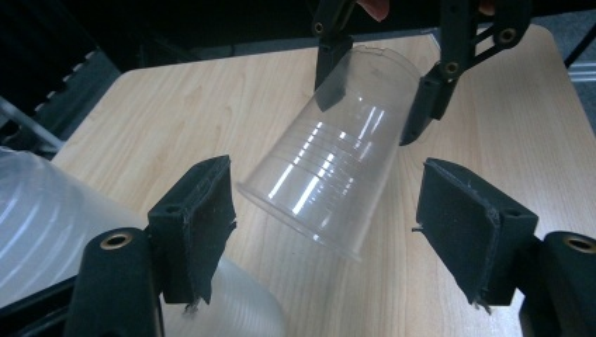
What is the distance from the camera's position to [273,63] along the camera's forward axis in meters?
0.412

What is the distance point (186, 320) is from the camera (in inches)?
4.85

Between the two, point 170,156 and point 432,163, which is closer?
point 432,163

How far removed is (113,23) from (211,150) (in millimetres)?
1251

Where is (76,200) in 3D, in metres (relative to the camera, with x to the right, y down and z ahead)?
(-0.067, 0.009, 0.091)

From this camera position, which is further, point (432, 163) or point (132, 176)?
point (132, 176)

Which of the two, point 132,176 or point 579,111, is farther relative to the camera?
point 132,176

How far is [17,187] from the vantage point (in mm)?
80

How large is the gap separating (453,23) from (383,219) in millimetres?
155

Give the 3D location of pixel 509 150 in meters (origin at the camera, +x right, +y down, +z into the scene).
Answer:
(0.172, -0.015, 0.247)

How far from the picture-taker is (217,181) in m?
0.089

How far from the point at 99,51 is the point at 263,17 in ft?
5.222

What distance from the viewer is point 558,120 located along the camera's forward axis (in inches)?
9.92

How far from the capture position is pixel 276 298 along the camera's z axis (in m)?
0.226

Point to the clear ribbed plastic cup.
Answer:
(338,169)

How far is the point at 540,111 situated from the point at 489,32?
198 mm

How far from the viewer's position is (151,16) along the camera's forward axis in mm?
1297

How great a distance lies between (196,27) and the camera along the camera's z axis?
4.473ft
